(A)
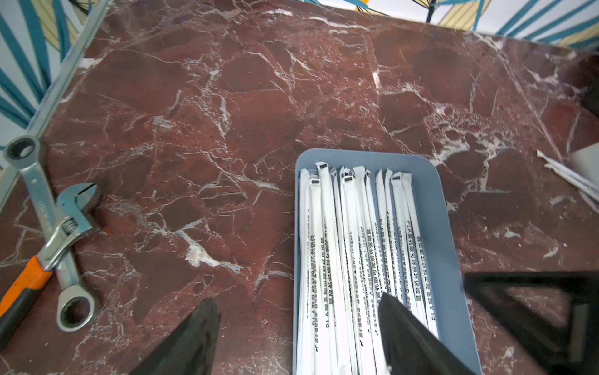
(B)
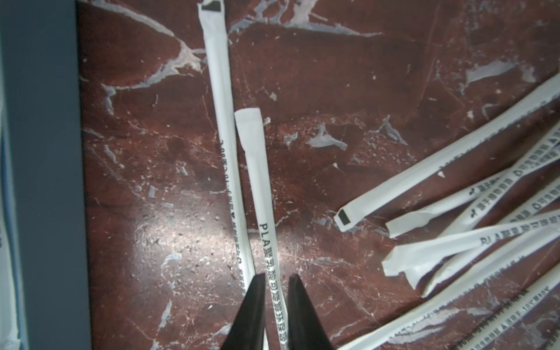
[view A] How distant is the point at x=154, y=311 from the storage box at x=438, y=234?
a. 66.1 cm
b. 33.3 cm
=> b.
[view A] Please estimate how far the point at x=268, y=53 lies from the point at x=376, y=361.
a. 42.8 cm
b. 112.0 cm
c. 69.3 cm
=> a.
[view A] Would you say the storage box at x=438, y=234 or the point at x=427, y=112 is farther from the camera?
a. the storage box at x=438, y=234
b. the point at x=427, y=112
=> b.
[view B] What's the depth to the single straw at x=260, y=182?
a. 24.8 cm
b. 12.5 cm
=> b.
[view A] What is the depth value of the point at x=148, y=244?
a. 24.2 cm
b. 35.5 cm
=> a.
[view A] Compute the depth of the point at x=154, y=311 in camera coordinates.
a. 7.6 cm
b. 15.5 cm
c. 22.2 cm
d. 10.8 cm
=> c.
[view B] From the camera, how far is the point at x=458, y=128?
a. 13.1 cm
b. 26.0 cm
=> a.
